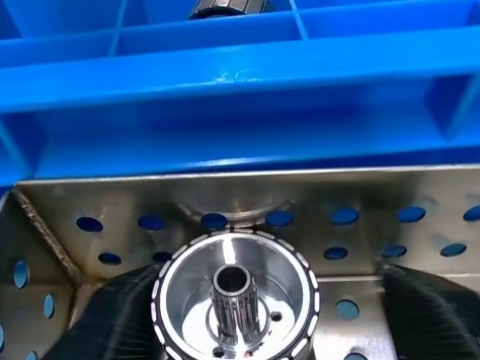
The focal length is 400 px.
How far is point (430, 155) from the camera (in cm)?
8.5
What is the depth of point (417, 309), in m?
0.09
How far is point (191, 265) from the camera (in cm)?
9.0
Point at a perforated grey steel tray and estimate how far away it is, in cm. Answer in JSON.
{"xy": [75, 234], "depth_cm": 10.0}
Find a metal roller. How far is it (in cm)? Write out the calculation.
Pixel: (235, 298)
Edges: (154, 318), (316, 318)
Apparent span = 316 - 154 = 162 px
Real span ≈ 3.3 cm
Distance = focal length × real span / apparent span = 400 × 3.3 / 162 = 8.1 cm
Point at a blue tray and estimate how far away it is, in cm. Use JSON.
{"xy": [30, 83], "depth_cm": 7.4}
